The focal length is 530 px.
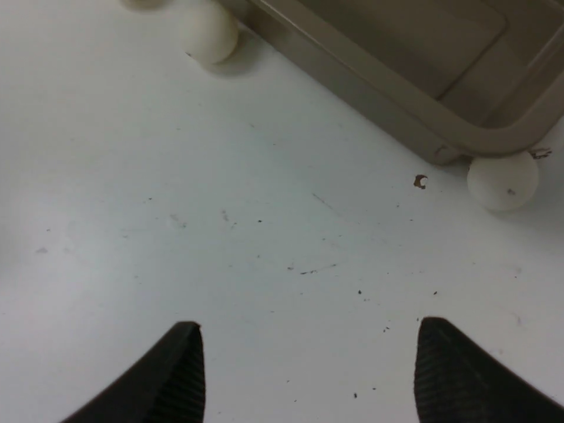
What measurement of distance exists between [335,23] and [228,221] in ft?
0.546

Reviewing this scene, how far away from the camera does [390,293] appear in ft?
1.060

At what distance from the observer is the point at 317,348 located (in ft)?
1.021

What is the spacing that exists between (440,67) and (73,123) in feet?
0.840

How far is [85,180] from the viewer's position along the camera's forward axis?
0.355 meters

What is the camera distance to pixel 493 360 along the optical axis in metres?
0.095

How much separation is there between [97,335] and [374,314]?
0.540ft

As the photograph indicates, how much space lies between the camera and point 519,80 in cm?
36.8

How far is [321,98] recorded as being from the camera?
0.376 meters

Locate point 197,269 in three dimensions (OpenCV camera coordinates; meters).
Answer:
(-0.053, 0.036, 0.331)

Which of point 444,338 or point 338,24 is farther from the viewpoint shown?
point 338,24

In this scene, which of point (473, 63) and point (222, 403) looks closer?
point (222, 403)

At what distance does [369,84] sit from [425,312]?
0.141 metres

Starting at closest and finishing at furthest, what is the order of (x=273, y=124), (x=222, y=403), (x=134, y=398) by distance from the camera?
(x=134, y=398) → (x=222, y=403) → (x=273, y=124)

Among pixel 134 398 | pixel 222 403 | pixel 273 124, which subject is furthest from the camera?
pixel 273 124

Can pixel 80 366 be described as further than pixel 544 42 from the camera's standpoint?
No

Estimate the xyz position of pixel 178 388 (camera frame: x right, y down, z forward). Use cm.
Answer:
(-1.8, 3.1, 9.5)

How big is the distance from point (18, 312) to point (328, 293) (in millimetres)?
187

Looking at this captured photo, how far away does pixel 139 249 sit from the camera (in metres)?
0.336

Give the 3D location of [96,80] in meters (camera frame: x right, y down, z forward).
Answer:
(-0.131, -0.093, 0.383)

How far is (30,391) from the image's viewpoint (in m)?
0.306

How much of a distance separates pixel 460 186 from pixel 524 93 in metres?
0.082

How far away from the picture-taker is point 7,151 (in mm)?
364
